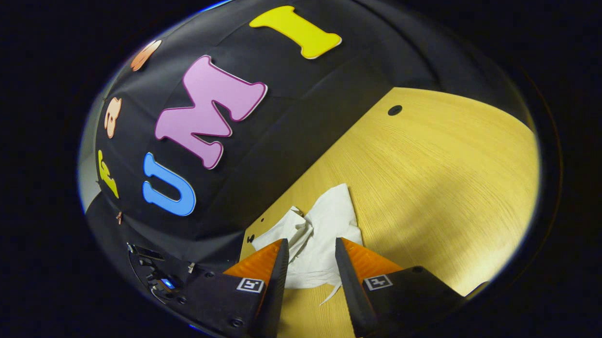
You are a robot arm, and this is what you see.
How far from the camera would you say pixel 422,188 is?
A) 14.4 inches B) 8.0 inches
B)
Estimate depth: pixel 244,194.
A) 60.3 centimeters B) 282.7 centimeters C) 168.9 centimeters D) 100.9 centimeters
A)
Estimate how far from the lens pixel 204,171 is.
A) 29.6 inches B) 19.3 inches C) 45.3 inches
B)
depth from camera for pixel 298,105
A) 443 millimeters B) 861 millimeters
A)
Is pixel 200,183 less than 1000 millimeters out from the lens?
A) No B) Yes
B)
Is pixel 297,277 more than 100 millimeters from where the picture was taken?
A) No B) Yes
B)
